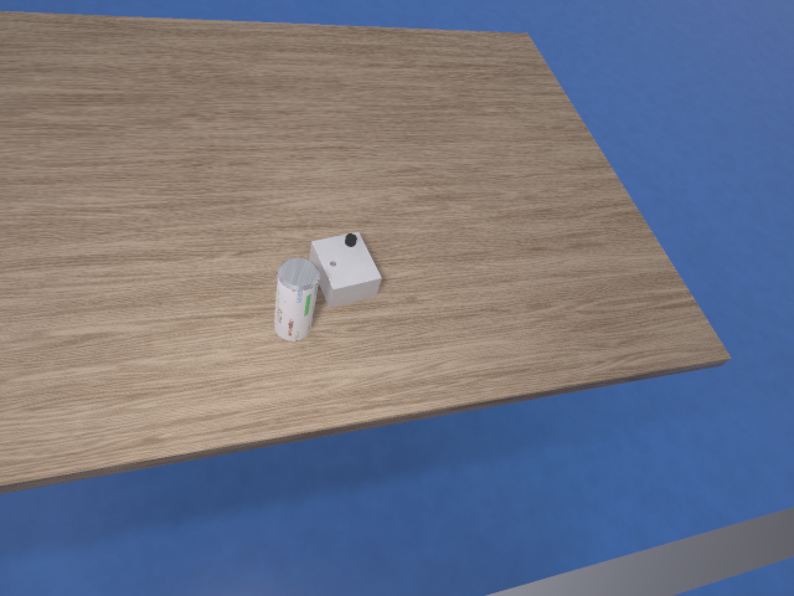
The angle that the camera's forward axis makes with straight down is 37°.
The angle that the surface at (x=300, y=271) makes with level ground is 0°.
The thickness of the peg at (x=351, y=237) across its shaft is 2 cm.
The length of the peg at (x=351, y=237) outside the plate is 1 cm.
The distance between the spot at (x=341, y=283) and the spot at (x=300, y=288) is 13 cm.
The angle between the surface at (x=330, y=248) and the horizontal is 0°.
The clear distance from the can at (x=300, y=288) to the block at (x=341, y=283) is 4 cm.
